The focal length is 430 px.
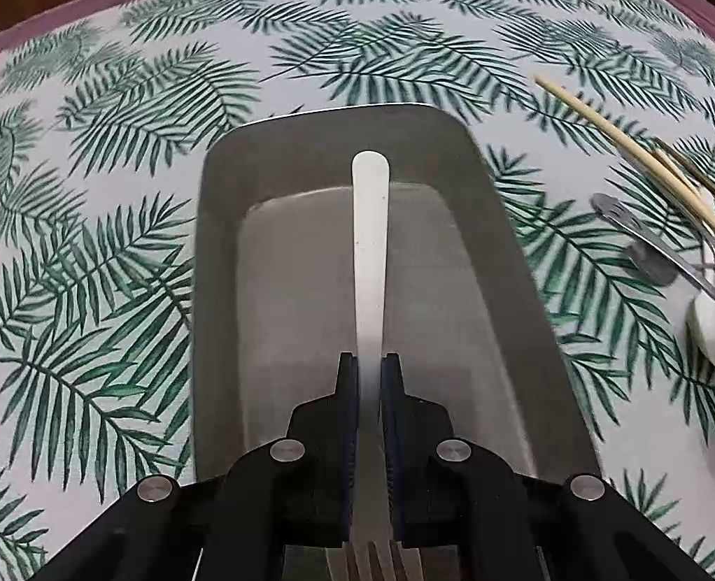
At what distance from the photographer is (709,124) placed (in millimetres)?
279

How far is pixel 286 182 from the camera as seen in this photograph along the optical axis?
0.737 ft

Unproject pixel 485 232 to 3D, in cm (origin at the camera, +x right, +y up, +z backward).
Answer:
(5.7, 2.6, -18.6)

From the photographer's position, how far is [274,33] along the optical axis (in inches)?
13.44

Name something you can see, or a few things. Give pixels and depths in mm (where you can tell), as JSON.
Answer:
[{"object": "open grey tray", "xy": [224, 219], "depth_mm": 202}, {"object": "white-handled fork", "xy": [371, 261]}]

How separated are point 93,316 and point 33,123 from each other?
259 mm

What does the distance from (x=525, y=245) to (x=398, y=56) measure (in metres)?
0.201

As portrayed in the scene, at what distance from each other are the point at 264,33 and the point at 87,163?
202 millimetres

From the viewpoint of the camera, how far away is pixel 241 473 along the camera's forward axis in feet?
0.247

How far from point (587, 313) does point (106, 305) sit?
252 millimetres

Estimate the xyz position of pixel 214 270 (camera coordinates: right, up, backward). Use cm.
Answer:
(-6.0, 0.8, -17.2)

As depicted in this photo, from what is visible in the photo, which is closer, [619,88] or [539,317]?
[539,317]

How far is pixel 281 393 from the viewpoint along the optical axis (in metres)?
0.180

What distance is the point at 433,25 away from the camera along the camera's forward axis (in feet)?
1.126

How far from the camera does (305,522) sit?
6.9cm

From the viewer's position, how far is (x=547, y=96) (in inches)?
11.20

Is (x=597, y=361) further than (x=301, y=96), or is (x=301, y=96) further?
(x=301, y=96)

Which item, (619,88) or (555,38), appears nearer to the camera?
(619,88)
